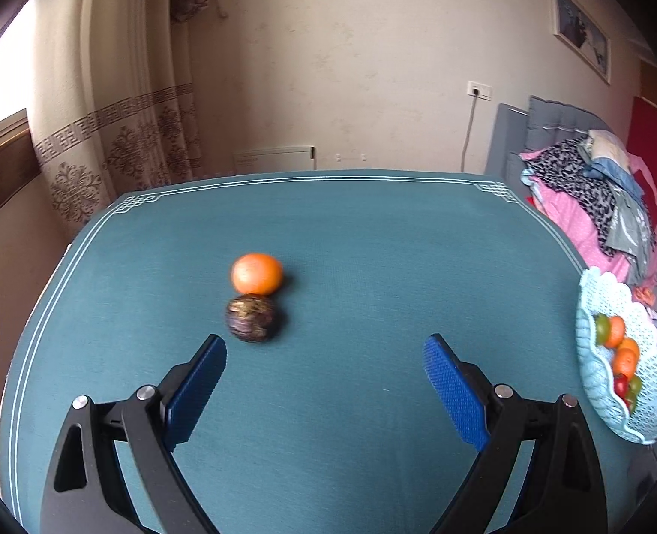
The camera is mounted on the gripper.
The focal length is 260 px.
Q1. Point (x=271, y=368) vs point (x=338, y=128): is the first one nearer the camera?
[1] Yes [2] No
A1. 1

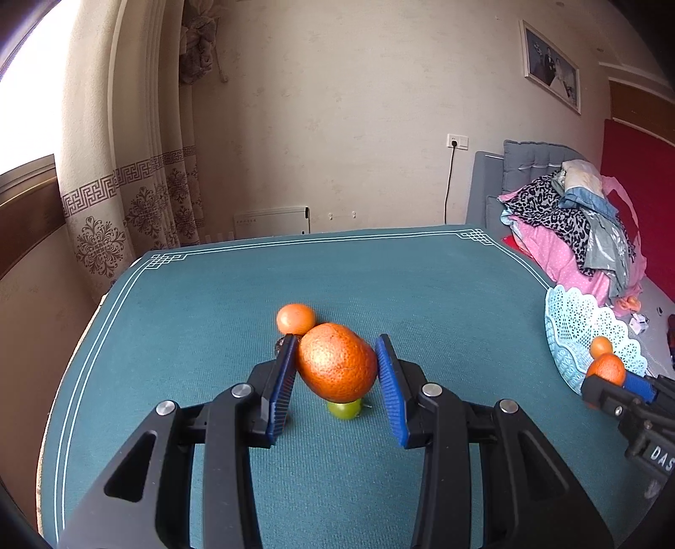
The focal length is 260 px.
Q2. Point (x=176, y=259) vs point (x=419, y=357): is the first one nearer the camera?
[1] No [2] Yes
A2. 1

